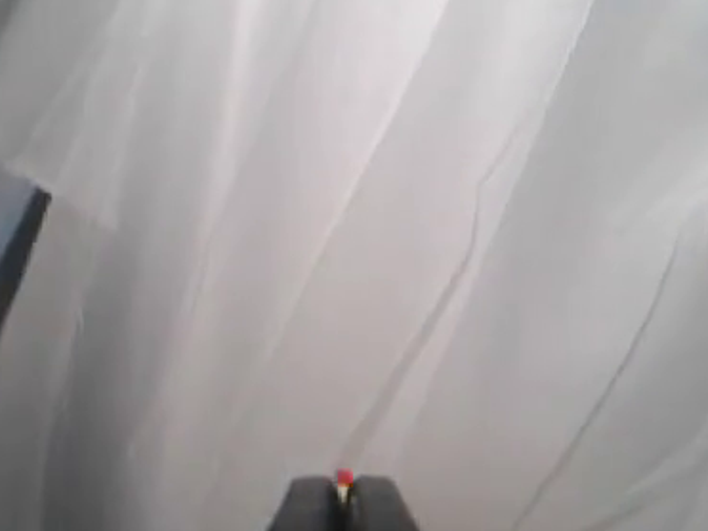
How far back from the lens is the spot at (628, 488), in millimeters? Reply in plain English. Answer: The distance from the camera to the spot at (628, 488) is 849 millimeters.
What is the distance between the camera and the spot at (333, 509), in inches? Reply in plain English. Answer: Measured from the camera, the spot at (333, 509) is 4.1 inches away.
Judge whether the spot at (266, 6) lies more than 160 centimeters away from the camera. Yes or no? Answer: No
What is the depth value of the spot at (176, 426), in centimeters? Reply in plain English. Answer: From the lens, the spot at (176, 426) is about 89.3 centimeters away.
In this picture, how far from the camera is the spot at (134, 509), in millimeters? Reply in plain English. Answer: Seen from the camera, the spot at (134, 509) lies at a depth of 916 millimeters.
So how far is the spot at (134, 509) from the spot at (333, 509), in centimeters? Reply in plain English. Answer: The spot at (134, 509) and the spot at (333, 509) sit about 86.5 centimeters from each other.
